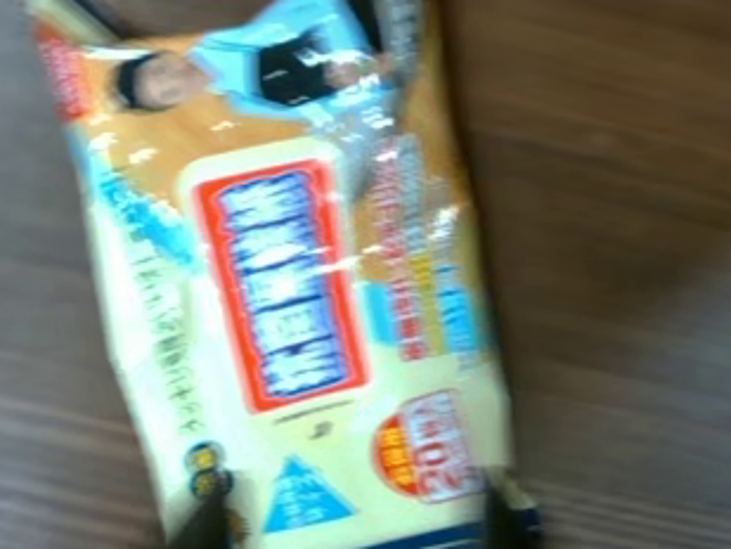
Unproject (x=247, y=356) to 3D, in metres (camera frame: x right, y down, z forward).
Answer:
(-0.039, 0.027, 0.254)

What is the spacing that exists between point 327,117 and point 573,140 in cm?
10.0

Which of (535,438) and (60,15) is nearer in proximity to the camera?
(60,15)

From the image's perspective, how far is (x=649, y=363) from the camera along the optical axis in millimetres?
303

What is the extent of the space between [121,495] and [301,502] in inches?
2.88

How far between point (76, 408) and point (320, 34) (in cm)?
16.2

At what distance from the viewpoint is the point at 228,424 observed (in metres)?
0.259

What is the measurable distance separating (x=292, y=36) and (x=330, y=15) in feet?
0.044

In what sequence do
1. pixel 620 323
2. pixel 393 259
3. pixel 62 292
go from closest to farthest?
pixel 393 259, pixel 62 292, pixel 620 323

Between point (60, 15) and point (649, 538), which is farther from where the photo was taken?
point (649, 538)

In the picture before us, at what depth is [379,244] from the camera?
25.4cm

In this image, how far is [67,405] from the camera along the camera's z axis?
283 millimetres

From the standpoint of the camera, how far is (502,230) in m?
0.289

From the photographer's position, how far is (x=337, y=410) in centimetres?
26.3

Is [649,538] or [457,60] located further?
[649,538]

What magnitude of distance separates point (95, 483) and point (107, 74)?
15.1 cm

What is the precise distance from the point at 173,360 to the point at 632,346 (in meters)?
0.174

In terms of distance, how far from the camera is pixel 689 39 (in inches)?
11.19

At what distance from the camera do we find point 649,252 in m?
0.296

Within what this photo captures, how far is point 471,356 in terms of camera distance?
10.69 inches

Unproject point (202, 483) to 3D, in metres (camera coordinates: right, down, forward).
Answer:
(-0.056, 0.071, 0.264)

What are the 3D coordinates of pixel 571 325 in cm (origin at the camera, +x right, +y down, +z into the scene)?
(7.9, 1.9, 29.7)

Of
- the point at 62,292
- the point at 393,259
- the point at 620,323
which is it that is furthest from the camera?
the point at 620,323
